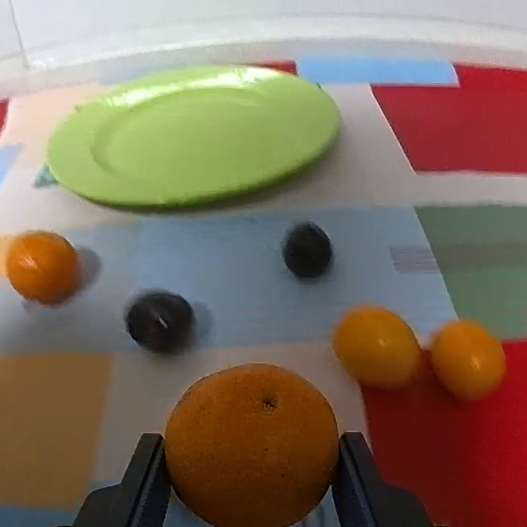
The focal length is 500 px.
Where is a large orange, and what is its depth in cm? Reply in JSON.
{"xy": [250, 436], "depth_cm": 10.1}
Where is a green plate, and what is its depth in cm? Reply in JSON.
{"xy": [192, 135], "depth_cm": 35.8}
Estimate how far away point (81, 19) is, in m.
0.398
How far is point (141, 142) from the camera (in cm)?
35.8
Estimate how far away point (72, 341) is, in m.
0.234
